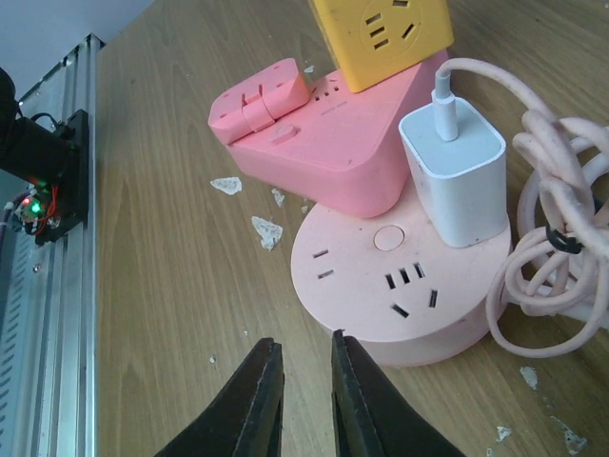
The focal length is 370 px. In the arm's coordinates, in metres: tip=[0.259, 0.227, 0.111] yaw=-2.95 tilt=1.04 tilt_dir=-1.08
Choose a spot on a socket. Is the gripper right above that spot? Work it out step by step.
Socket: pixel (379, 278)
Spot straight below the gripper: (405, 393)
Gap right in the image ≈ 0.004 m
Gap up in the image ≈ 0.042 m
Image right, in the arm's axes = (cos(yaw), sin(yaw)) = (cos(-2.95), sin(-2.95)) = (-0.982, -0.190)
Image up, in the arm's axes = (-sin(yaw), cos(yaw)) = (0.190, -0.982)
Move = gap right * image right + gap up * image up = 0.004 * (-0.982, -0.190) + 0.042 * (0.190, -0.982) = (0.004, -0.042) m
New position = tip + move = (0.259, 0.227) + (0.004, -0.042) = (0.263, 0.185) m
Length of the move = sqrt(0.004^2 + (-0.042)^2) = 0.042 m
Lined up (within 0.02 m)? 0.042 >= 0.02, so no
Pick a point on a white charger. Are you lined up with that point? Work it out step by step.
White charger: pixel (460, 170)
Spot straight below the gripper: (405, 393)
Gap right in the image ≈ 0.046 m
Gap up in the image ≈ 0.058 m
Image right, in the arm's axes = (cos(yaw), sin(yaw)) = (cos(-2.95), sin(-2.95)) = (-0.982, -0.190)
Image up, in the arm's axes = (-sin(yaw), cos(yaw)) = (0.190, -0.982)
Move = gap right * image right + gap up * image up = 0.046 * (-0.982, -0.190) + 0.058 * (0.190, -0.982) = (-0.034, -0.066) m
New position = tip + move = (0.259, 0.227) + (-0.034, -0.066) = (0.225, 0.161) m
Length of the move = sqrt((-0.034)^2 + (-0.066)^2) = 0.074 m
Lined up (within 0.02 m)? 0.074 >= 0.02, so no
